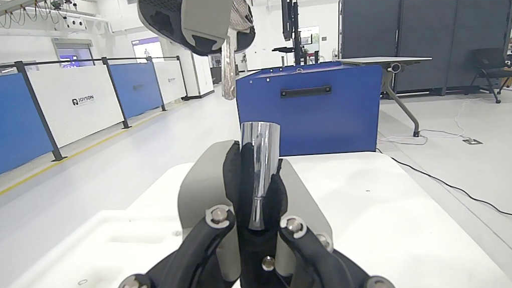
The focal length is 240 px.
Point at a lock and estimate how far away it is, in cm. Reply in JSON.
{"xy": [260, 148], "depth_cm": 11.0}
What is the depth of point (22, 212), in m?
1.80
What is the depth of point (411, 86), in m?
3.85
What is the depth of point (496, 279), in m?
0.25
